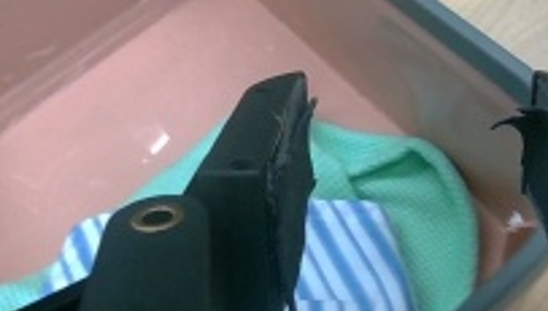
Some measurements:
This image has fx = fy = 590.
sensor-to-blue-and-white striped cloth near x=352, y=263 distance (inches)	7.8
the point at x=279, y=198 camera depth (inches)	3.3
closer one (the point at x=435, y=185, the point at x=93, y=98)	point at x=435, y=185
farther one between the point at x=452, y=288 and the point at x=538, y=166	point at x=452, y=288
the blue-and-white striped cloth near x=352, y=263 / the point at x=538, y=166 distance (inches)	4.2
the point at x=417, y=223/the point at x=300, y=17 closer to camera	point at x=417, y=223
